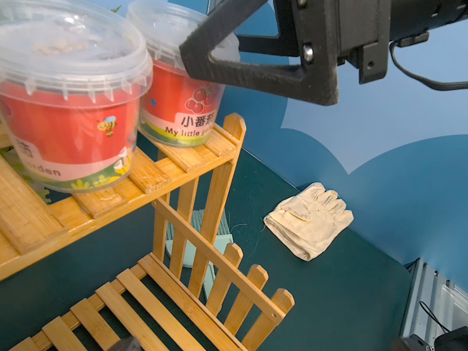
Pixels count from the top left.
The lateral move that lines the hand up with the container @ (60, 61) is 79 mm left.
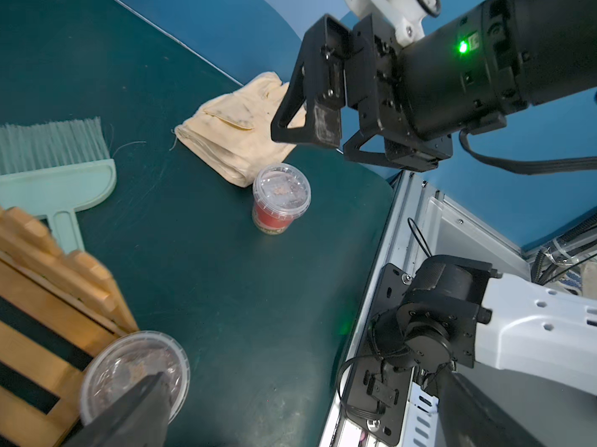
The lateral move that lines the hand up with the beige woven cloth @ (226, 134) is 109 mm left.
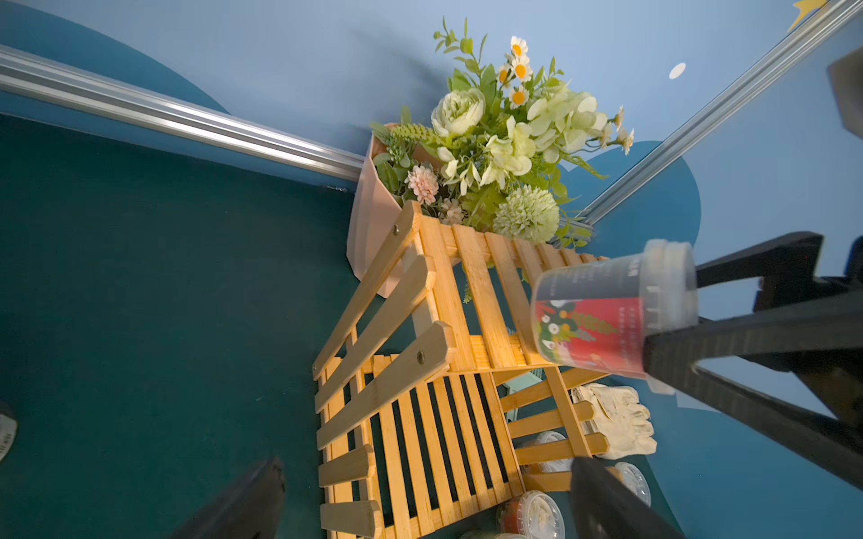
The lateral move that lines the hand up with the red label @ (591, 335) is 86 mm right.
